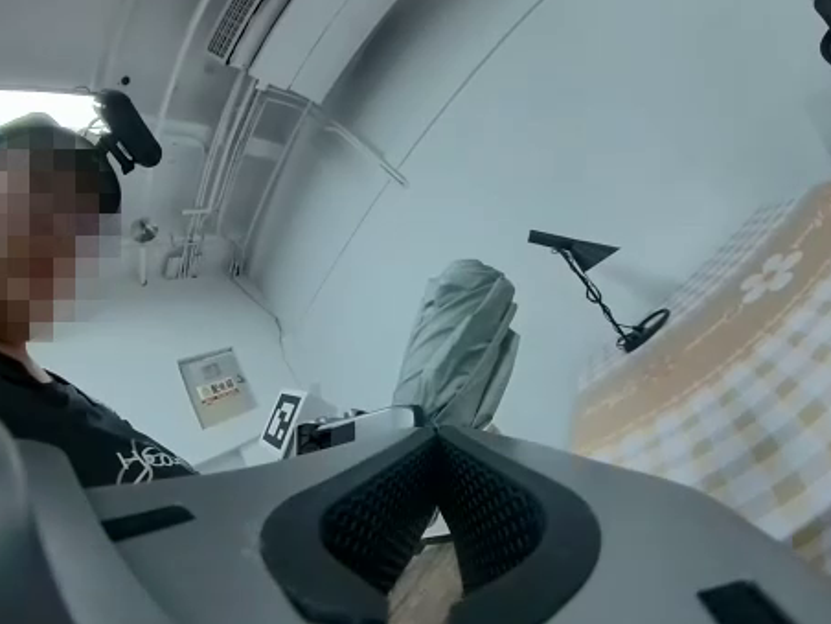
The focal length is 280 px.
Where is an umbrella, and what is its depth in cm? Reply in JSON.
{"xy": [458, 339], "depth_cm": 19.7}
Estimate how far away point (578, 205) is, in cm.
111.8
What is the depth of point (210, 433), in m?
1.507
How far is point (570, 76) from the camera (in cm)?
104.1
